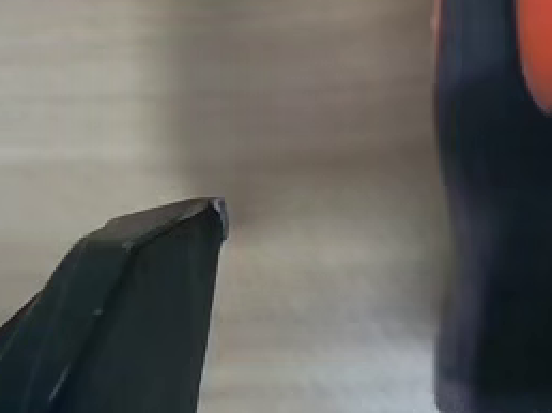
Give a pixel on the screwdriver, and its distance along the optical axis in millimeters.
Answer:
[525, 48], 87 millimeters

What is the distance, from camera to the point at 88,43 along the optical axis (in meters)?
0.126

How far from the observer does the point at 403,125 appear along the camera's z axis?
0.113m

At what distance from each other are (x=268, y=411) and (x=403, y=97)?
4.8 centimetres

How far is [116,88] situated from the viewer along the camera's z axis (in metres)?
0.126

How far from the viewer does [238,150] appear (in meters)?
0.121

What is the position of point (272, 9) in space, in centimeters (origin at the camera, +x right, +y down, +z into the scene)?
(0.0, -2.7, 11.7)

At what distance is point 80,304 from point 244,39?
0.054 metres

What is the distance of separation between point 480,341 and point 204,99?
0.171ft

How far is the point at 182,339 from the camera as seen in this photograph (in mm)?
93

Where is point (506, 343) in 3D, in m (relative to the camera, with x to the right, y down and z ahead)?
(0.026, 0.016, 0.095)

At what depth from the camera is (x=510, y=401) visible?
9.7cm

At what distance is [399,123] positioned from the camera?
0.113 meters

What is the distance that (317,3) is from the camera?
0.378 feet

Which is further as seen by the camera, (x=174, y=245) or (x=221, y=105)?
(x=221, y=105)

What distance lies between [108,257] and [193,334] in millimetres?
19

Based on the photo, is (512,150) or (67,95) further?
(67,95)

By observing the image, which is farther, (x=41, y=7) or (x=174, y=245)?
(x=41, y=7)
